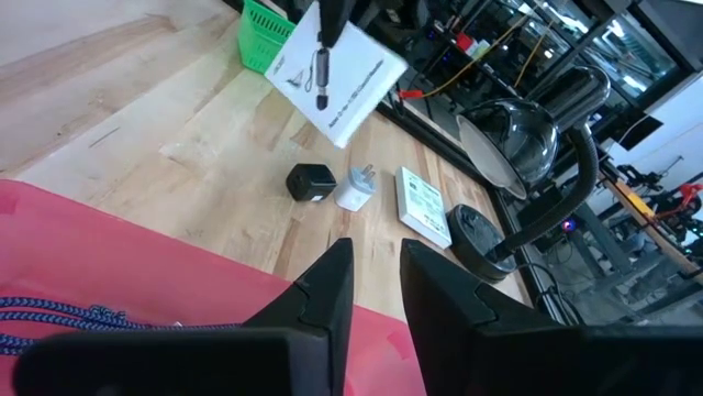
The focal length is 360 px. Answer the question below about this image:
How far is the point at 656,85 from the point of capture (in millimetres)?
3896

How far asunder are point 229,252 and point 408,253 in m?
0.22

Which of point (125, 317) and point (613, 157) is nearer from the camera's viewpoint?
point (125, 317)

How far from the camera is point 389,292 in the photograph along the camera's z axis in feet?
1.20

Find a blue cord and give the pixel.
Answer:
[66, 311]

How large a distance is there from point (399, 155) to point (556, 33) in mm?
4364

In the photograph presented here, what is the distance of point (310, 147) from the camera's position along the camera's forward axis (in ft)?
1.51

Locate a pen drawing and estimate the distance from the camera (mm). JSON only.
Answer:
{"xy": [324, 62], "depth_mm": 311}

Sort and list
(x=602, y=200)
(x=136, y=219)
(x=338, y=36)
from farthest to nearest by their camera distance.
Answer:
(x=602, y=200) → (x=338, y=36) → (x=136, y=219)

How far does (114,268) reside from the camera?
0.19 metres

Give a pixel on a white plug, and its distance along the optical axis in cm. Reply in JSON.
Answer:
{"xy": [354, 190], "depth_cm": 40.3}

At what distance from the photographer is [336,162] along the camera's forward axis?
47.7cm

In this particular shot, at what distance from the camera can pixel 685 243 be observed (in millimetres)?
2777

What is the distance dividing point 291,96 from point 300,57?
3.5cm

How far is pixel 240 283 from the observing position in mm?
208

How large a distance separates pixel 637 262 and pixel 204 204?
3418 millimetres

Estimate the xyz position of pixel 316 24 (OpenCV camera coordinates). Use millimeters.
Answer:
(-30, -149, 315)

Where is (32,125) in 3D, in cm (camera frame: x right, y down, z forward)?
(-22.5, -4.8, 25.2)

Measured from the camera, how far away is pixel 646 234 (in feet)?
9.37

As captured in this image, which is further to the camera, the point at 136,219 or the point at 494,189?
the point at 494,189
